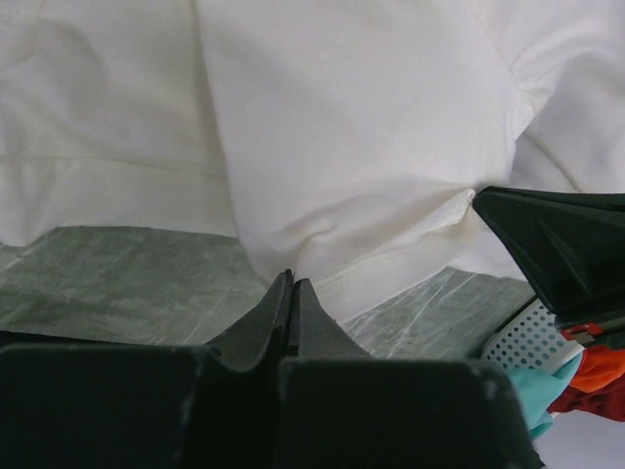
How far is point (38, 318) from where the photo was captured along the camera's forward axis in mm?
196

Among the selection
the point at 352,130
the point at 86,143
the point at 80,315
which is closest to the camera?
the point at 86,143

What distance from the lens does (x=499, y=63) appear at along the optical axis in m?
0.209

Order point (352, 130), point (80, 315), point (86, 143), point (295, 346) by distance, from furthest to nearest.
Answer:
point (80, 315)
point (352, 130)
point (86, 143)
point (295, 346)

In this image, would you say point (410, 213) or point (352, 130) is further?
point (410, 213)

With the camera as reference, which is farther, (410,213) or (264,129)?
(410,213)

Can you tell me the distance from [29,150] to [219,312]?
5.67 inches

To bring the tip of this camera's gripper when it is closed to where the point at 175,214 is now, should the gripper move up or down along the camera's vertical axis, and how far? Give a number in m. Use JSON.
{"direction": "up", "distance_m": 0.029}

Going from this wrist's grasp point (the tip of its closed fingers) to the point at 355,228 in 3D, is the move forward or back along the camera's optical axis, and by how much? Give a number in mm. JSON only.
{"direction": "forward", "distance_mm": 44}

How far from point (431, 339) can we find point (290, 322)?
38.9 centimetres

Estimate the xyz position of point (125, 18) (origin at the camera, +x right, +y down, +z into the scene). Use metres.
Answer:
(-0.068, -0.080, 0.138)

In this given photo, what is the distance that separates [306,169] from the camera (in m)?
0.183

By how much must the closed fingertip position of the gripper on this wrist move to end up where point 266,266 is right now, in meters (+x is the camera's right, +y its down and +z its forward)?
(-0.016, -0.004, 0.033)

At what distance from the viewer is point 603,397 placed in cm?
64.0

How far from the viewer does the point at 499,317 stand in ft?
1.671

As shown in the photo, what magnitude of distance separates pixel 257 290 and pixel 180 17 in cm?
16.7

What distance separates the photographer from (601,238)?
194 mm

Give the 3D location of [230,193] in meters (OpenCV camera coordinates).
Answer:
(-0.037, -0.020, 0.177)

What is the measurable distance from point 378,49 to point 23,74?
14.3 centimetres

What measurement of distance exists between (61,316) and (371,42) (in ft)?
0.685

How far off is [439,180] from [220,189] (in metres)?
0.121

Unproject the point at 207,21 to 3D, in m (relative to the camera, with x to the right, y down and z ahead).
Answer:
(-0.039, -0.082, 0.143)

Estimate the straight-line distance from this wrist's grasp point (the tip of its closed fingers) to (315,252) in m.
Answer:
0.035

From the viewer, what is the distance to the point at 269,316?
9.9 centimetres

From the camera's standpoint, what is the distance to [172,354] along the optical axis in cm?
3.4

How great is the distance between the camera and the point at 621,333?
0.626 feet
